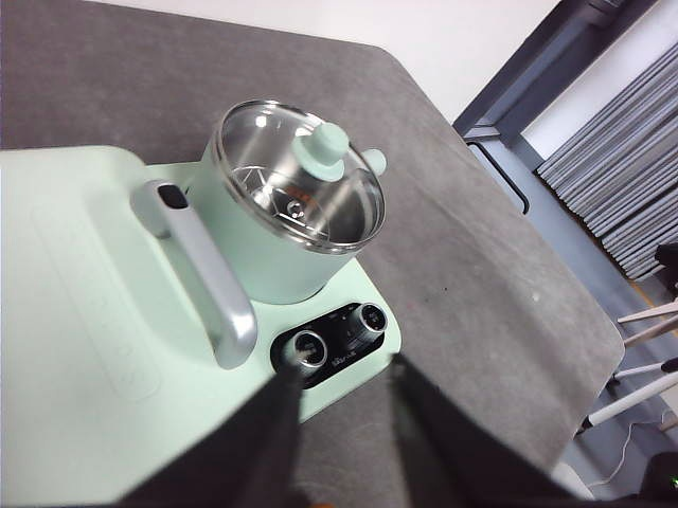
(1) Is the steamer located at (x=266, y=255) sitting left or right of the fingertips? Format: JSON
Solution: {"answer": "left"}
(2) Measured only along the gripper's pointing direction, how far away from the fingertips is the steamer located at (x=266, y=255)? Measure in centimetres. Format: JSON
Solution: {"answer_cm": 23.8}
